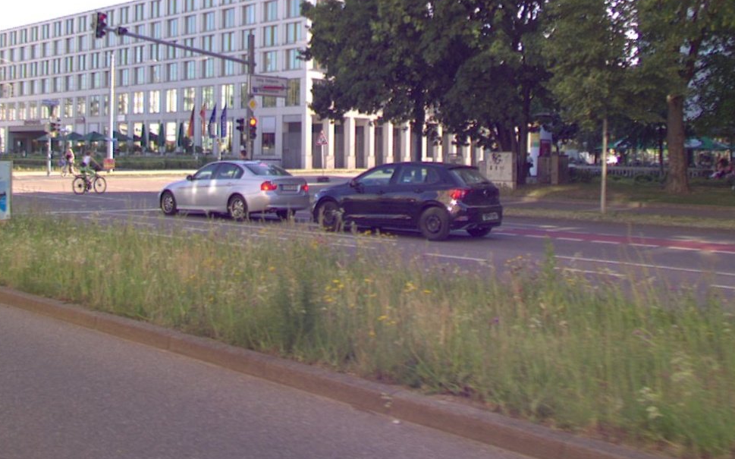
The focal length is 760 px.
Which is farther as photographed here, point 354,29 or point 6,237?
point 354,29

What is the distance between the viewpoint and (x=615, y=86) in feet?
65.9

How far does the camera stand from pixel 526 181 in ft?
101

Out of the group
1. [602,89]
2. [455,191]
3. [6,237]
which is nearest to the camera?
[6,237]

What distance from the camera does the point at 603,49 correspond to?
65.8ft

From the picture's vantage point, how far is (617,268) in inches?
395

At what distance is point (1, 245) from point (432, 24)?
61.6 ft

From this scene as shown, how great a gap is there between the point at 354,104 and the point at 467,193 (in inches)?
756

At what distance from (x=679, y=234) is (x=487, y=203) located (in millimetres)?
5012

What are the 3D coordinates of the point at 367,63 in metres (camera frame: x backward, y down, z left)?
(-28.06, -6.08, -0.02)

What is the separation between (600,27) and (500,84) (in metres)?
6.21

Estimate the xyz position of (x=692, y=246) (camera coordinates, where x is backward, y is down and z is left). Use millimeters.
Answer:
(-13602, 243, -5655)

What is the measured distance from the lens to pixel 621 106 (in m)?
20.4

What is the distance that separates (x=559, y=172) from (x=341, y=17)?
1158 centimetres

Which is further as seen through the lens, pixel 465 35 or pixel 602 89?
pixel 465 35

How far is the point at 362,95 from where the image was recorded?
28180 millimetres

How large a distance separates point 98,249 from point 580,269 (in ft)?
19.2

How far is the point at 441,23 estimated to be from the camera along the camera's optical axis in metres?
25.4

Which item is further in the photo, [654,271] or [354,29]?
[354,29]

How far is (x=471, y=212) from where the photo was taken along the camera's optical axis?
1383 cm

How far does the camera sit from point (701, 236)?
636 inches

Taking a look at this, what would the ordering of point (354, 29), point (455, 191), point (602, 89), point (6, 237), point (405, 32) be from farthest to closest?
point (354, 29), point (405, 32), point (602, 89), point (455, 191), point (6, 237)

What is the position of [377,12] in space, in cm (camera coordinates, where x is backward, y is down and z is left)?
(-2569, -733, -36)
